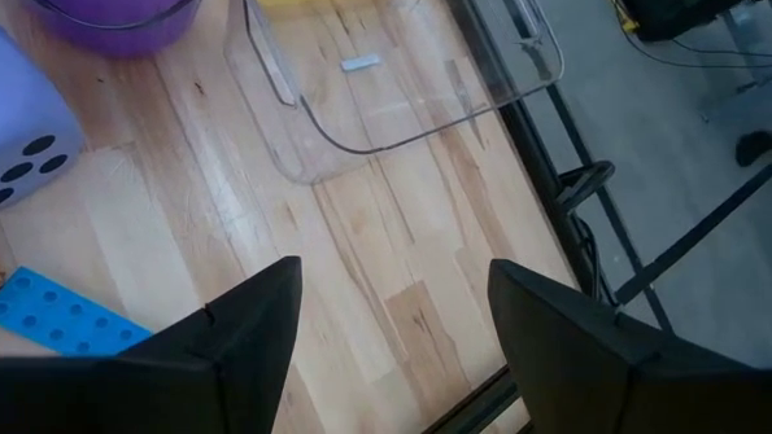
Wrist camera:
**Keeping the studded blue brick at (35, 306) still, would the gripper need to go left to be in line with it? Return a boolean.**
true

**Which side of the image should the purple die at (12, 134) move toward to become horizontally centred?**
right

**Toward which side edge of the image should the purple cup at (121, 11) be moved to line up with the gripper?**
right

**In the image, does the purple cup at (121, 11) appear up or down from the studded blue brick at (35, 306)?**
up

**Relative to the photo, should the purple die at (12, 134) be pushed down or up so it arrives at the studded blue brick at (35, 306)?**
down

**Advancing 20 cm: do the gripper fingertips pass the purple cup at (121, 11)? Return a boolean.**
true

